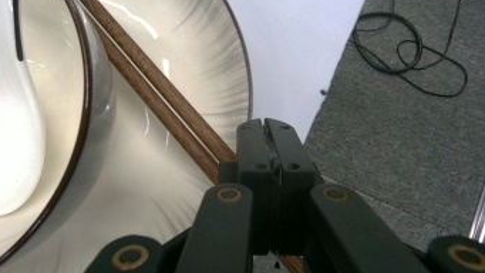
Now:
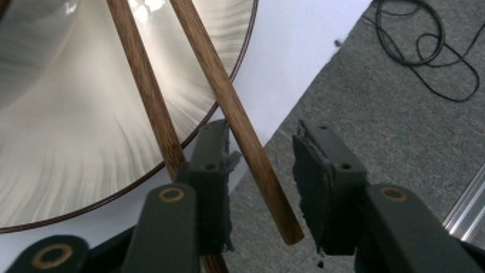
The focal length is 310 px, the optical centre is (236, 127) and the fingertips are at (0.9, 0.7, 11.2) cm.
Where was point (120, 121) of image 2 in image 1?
[157, 201]
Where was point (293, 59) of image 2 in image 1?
[289, 116]
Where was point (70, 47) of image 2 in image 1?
[116, 141]
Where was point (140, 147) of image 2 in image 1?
[179, 220]
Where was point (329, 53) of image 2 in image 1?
[318, 102]
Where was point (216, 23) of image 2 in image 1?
[220, 102]
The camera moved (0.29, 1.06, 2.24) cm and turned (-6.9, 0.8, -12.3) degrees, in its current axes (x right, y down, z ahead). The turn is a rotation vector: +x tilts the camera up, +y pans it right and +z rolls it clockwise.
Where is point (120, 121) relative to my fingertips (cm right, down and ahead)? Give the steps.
Match in image 1: (157, 201)
Lens distortion: small
With the camera's turn undone = (157, 201) rotated by (6.9, -0.8, 12.3) degrees = (144, 144)
Parallax in x = 144 - 120 = 24 px
Pixels from centre = 144 - 236 = -92 px
Depth = (focal length * move right - pixels from centre * move ahead) / parallax = (310 * 0.29 - (-92) * 2.24) / 24 = (89.9 - (-206.08)) / 24 = 295.98 / 24 = 12.3 cm
Right of the camera = (x - centre x) * depth / focal length = (120 - 236) * 12.3 / 310 = -4.6 cm
Down from the camera = (y - centre y) * depth / focal length = (121 - 127) * 12.3 / 310 = -0.2 cm
From the fingertips = (right, down, depth) - fingertips = (-4.6, -0.2, 12.3) - (0.9, 0.7, 11.2) = (-5.5, -0.9, 1.1) cm
Is that point where the fingertips would close? no
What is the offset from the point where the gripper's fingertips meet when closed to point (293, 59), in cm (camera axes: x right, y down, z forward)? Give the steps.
Match in image 1: (289, 116)
Lens distortion: small
With the camera's turn undone = (289, 116) rotated by (6.9, -0.8, 12.3) degrees = (290, 90)
Parallax in y = 90 - 59 = 31 px
Pixels from centre = 90 - 127 = -37 px
Depth = (focal length * move down - pixels from centre * move ahead) / parallax = (310 * 1.06 - (-37) * 2.24) / 31 = (328.6 - (-82.88)) / 31 = 411.48 / 31 = 13.3 cm
Right of the camera = (x - centre x) * depth / focal length = (293 - 236) * 13.3 / 310 = 2.4 cm
Down from the camera = (y - centre y) * depth / focal length = (59 - 127) * 13.3 / 310 = -2.9 cm
From the fingertips = (right, down, depth) - fingertips = (2.4, -2.9, 13.3) - (0.9, 0.7, 11.2) = (1.5, -3.6, 2.1) cm
Is that point where the fingertips would close? no
